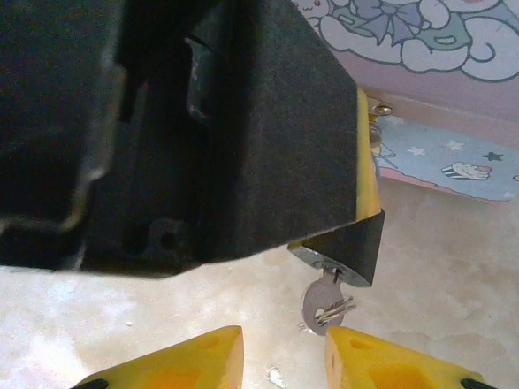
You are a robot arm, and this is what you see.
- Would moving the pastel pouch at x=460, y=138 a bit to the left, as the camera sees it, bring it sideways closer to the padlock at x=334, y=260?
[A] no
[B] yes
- [B] yes
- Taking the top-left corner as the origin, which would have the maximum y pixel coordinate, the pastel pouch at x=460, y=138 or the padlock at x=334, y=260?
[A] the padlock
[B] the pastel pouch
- [A] the padlock
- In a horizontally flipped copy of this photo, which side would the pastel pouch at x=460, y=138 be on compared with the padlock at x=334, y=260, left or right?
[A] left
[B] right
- [A] left
